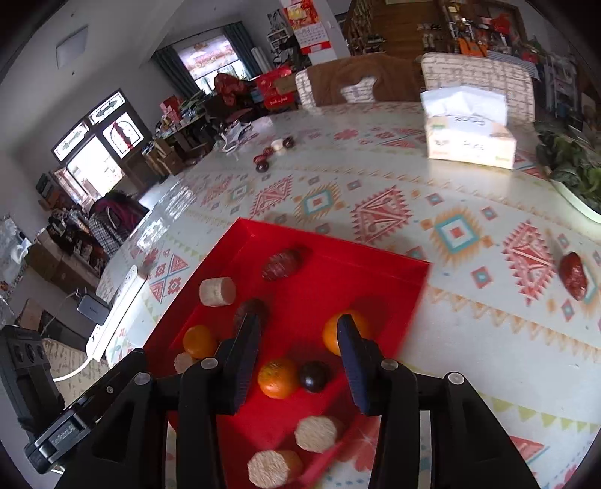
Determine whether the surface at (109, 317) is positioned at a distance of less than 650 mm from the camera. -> Yes.
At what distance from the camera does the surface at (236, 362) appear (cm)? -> 8.1 cm from the camera.
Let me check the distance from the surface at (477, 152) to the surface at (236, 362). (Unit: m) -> They're about 0.356 m apart.
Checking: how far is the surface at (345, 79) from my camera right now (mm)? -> About 636 mm from the camera.
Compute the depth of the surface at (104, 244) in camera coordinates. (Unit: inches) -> Approximately 33.2 in.
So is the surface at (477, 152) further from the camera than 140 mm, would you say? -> Yes.
